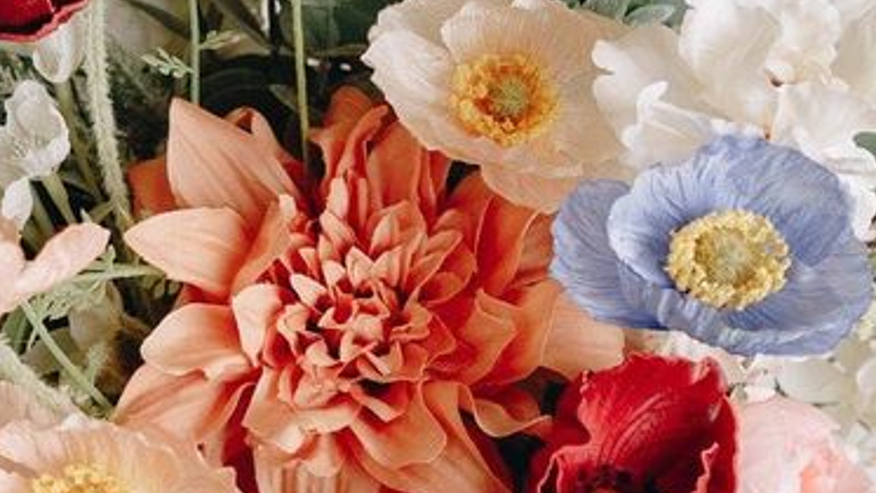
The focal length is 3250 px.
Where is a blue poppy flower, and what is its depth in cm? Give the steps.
Location: (722, 250)
Edges: (555, 238), (872, 266)
Span in pixels = √((872 - 555)² + (266 - 238)²) = 318 px
True span ≈ 7.0 cm
Distance from the camera = focal length × true span / span in pixels = 3250 × 7.0 / 318 = 71.5 cm
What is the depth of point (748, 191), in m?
0.72
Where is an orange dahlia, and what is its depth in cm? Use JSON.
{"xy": [353, 332], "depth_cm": 75.9}
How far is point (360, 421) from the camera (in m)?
0.77
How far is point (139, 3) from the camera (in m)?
0.85
